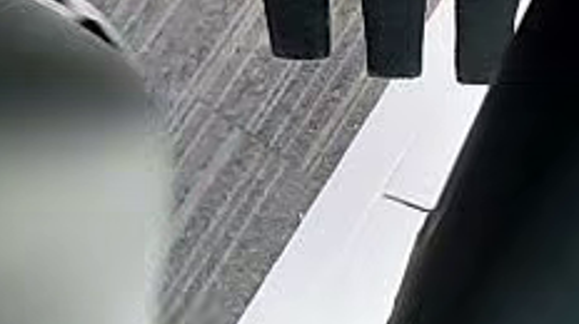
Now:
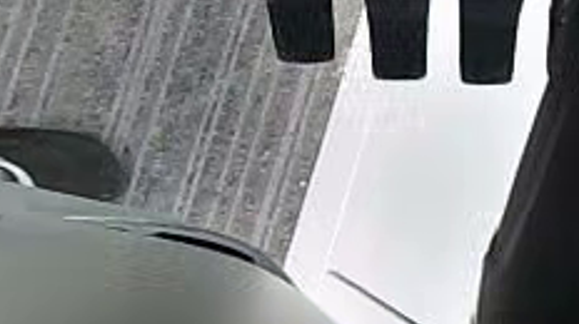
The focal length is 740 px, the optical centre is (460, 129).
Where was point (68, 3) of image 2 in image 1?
out of view
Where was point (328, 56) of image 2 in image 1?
on the gripper
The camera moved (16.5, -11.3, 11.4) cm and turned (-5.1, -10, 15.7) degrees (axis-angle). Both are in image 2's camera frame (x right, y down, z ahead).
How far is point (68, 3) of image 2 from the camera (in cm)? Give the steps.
Same point in image 1: out of view, so can't triangulate
Depth ≈ 58.0 cm
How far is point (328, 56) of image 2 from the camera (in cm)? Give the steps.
Same point in image 1: it moves with the camera, so can't triangulate
Depth ≈ 16.2 cm
